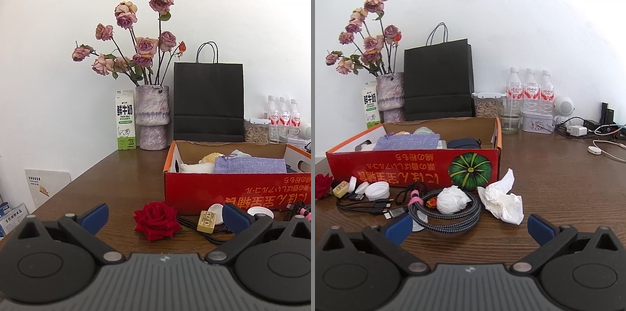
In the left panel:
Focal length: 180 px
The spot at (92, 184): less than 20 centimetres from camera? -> Nope
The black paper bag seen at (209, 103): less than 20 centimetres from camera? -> Nope
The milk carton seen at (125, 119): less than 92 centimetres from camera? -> Yep
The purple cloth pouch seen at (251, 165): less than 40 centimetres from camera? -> Yep
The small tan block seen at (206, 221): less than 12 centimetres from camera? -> Nope
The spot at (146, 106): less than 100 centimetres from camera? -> Yep
